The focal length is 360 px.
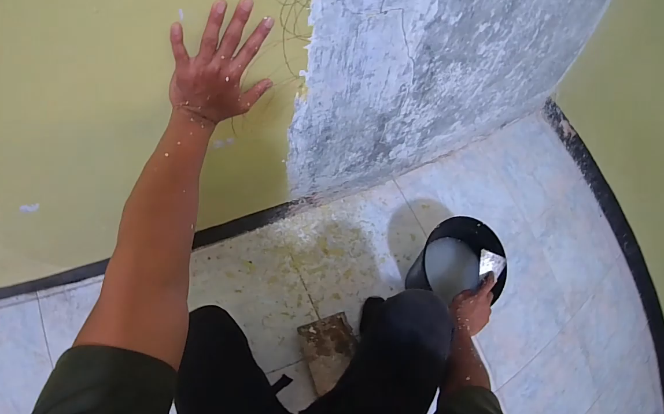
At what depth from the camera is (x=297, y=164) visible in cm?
76.3

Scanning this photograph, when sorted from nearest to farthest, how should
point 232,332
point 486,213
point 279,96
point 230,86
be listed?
point 230,86 < point 279,96 < point 232,332 < point 486,213

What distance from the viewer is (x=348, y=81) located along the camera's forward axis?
22.79 inches

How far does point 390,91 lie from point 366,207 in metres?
0.450

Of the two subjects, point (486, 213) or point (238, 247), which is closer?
point (238, 247)

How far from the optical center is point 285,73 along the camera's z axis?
0.489 meters

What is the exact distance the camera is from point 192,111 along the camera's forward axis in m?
0.411

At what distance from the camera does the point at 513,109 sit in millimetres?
1169

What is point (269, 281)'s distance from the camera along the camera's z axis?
0.940m

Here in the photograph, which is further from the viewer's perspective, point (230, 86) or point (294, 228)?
point (294, 228)

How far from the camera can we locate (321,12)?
1.350ft

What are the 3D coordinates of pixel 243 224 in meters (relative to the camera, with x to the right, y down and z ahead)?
(-0.236, 0.049, 0.936)

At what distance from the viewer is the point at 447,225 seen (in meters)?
0.831

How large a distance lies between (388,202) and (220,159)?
602mm

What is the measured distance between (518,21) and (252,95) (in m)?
0.637

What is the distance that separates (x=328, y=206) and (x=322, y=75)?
55.4cm

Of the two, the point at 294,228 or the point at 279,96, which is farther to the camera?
the point at 294,228

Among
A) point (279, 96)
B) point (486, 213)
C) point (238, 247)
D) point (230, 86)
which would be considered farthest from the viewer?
point (486, 213)

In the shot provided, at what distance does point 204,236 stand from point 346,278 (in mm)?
408

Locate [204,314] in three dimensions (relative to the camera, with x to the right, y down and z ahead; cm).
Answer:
(-24.6, 22.6, 66.3)

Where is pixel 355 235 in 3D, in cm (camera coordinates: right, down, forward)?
(6.9, 8.4, 103.1)

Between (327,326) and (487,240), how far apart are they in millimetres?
456

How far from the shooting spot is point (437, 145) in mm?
1073
